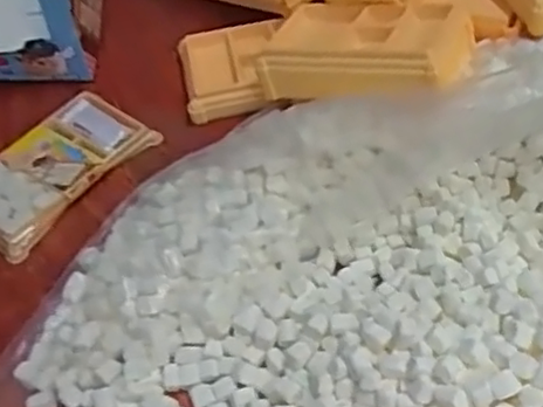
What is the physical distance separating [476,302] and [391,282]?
0.06 m

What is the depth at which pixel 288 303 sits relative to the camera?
1.544ft

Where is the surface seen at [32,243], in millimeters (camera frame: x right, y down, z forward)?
(-160, 28, 543)

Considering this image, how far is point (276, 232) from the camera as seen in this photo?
49.1cm

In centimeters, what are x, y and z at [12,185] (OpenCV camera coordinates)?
(-18.0, -1.3, 56.7)

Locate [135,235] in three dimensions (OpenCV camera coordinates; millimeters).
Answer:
(-86, 21, 503)

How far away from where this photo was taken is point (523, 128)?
45.7 centimetres

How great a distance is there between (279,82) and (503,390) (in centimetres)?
28.2

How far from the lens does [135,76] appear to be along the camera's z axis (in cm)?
66.2

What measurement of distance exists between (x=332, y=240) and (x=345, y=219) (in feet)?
0.06

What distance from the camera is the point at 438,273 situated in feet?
1.50

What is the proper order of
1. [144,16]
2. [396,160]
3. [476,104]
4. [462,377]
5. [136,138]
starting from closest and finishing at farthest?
[462,377] < [476,104] < [396,160] < [136,138] < [144,16]

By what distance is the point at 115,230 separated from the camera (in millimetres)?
523

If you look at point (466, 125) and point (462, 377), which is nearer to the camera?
point (462, 377)

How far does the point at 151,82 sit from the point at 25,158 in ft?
0.43

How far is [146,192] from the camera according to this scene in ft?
1.75

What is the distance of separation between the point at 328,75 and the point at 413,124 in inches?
3.03

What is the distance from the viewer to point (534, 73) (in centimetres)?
45.6

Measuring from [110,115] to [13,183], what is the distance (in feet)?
0.28

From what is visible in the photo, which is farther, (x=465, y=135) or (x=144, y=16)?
(x=144, y=16)

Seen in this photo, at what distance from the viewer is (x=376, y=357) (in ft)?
1.39

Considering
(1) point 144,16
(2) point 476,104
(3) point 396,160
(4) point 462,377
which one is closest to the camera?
(4) point 462,377

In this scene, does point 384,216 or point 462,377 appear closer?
point 462,377
